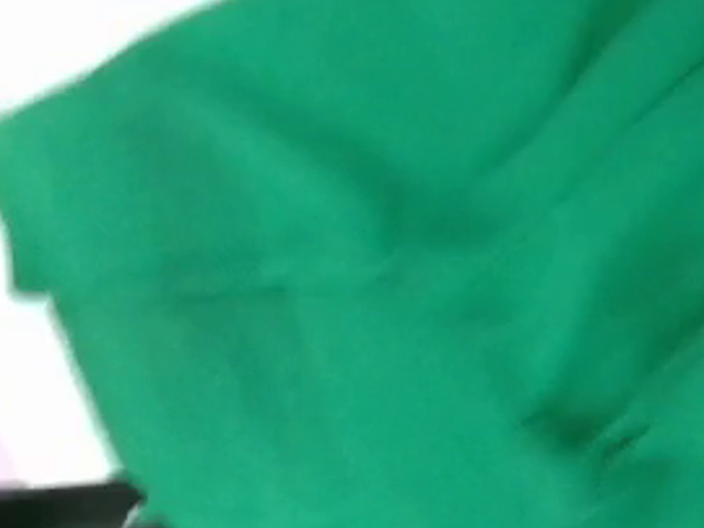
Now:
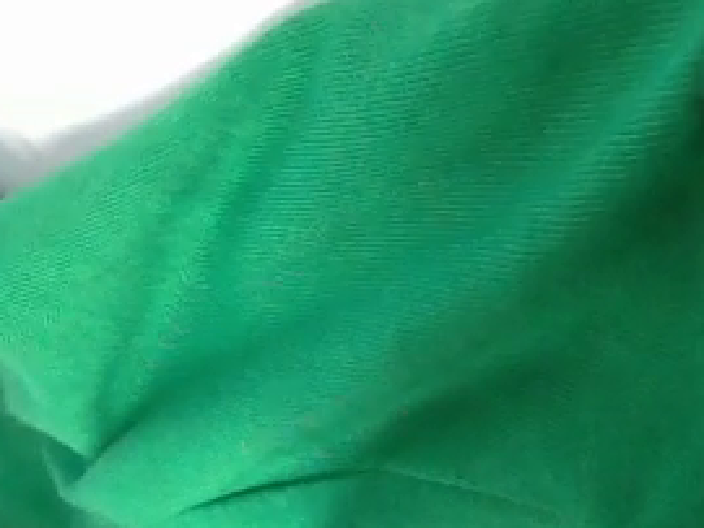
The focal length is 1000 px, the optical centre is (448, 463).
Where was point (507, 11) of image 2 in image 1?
out of view
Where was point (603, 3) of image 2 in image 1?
out of view
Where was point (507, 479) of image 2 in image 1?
out of view
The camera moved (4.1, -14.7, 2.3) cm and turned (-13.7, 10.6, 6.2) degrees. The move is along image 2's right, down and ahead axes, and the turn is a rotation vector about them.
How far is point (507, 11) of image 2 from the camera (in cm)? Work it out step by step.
Match in image 1: out of view, so can't triangulate
Depth ≈ 11.8 cm
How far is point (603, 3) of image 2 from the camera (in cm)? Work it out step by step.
Match in image 1: out of view, so can't triangulate
Depth ≈ 11.3 cm
